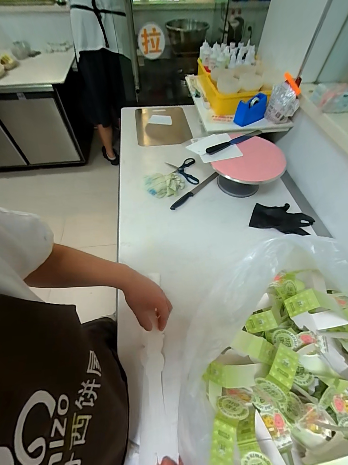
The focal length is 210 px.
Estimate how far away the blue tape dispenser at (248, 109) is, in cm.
90.8
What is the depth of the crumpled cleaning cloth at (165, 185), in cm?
89.2
